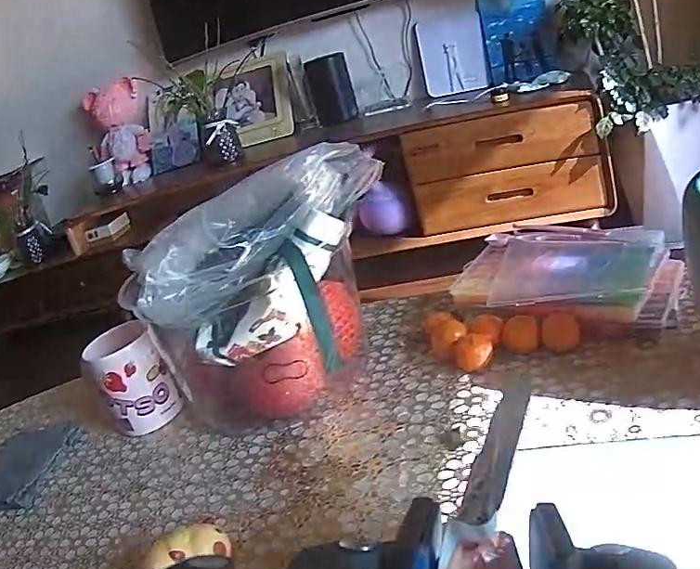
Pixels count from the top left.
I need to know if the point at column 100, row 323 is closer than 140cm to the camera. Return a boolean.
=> False
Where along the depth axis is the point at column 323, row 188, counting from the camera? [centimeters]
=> 60.1cm.
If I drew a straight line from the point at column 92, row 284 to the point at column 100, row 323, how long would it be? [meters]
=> 0.209m.
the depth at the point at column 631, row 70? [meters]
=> 1.623m.
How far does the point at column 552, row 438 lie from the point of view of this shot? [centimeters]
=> 48.3cm.
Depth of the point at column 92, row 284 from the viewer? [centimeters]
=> 226.5cm.
